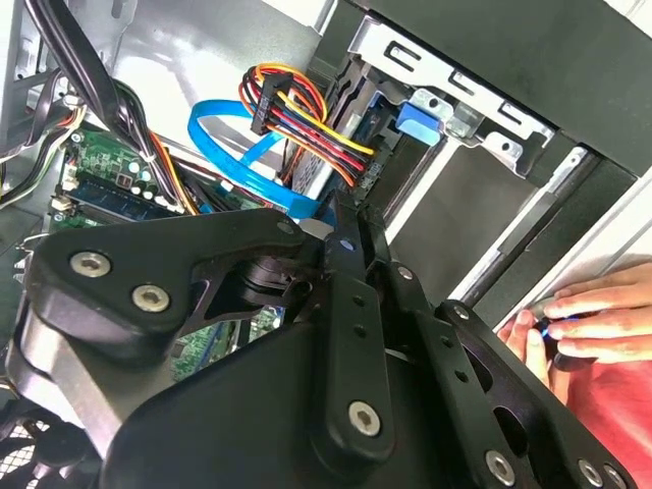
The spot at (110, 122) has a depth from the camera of 21 cm.
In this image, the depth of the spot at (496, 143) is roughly 16 cm.
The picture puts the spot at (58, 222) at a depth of 32 cm.
